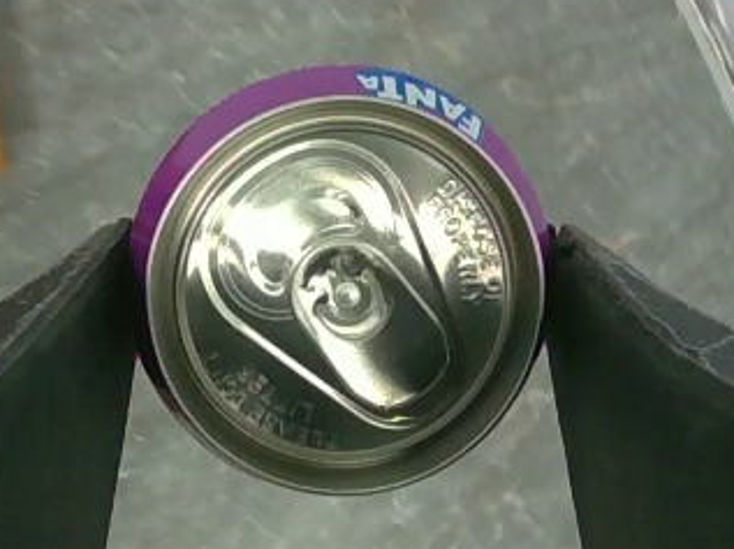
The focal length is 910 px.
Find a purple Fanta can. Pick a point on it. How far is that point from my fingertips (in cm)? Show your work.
Where the fingertips would meet: pixel (343, 258), depth ≈ 14.9 cm
Purple Fanta can: pixel (341, 235), depth ≈ 12.7 cm
Forward = object depth - fingertip depth = 12.7 - 14.9 = -2.2 cm
Right of the fingertips ≈ 0.0 cm
Down from the fingertips ≈ -0.6 cm
Straight-line distance = √(forward² + right² + down²) = √((-2.2)² + 0.0² + (-0.6)²) = 2.3 cm
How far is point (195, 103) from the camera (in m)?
0.441
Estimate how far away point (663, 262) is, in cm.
46.0
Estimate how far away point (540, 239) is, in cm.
13.3
